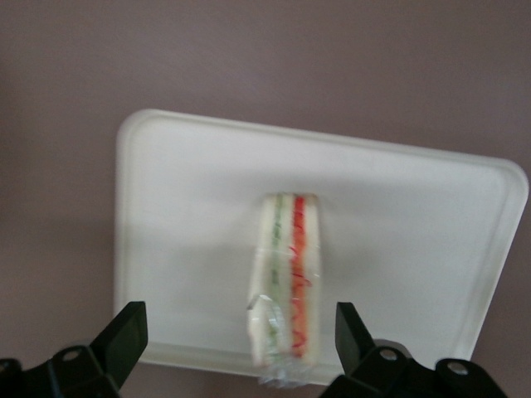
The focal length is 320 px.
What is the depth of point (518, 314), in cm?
33.5
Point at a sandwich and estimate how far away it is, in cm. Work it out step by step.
Position in the image: (286, 274)
Endpoints: (248, 288), (319, 289)
Apparent size = √((319 - 248)² + (289 - 288)²) = 71 px
Actual size ≈ 6.1 cm
Distance from the camera = focal length × actual size / apparent size = 320 × 6.1 / 71 = 27.5 cm
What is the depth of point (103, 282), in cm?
33.6
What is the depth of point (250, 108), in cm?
28.9
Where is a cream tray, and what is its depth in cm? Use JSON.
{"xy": [183, 207], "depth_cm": 31.1}
